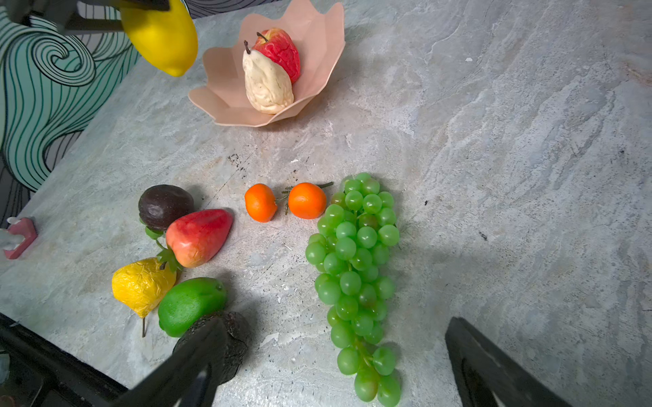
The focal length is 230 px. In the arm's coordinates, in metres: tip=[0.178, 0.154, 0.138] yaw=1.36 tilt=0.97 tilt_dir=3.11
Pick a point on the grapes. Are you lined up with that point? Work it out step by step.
Grapes: pixel (352, 253)
Where the gripper would land if lowered straight down: (366, 329)
Error right in the image ≈ -0.005 m
Error up in the image ≈ 0.053 m
Image right, in the arm's axes = (cos(yaw), sin(yaw)) = (cos(1.36), sin(1.36)) = (0.209, 0.978)
Image up, in the arm's axes = (-sin(yaw), cos(yaw)) = (-0.978, 0.209)
Move = error right × image right + error up × image up = -0.005 × (0.209, 0.978) + 0.053 × (-0.978, 0.209) = (-0.053, 0.006) m
New position = tip + move = (0.178, 0.154) + (-0.053, 0.006) = (0.125, 0.160) m
Distance to move = √((-0.053)² + 0.006²) = 0.053 m
Lined up (within 0.02 m)? 0.053 ≥ 0.02, so no
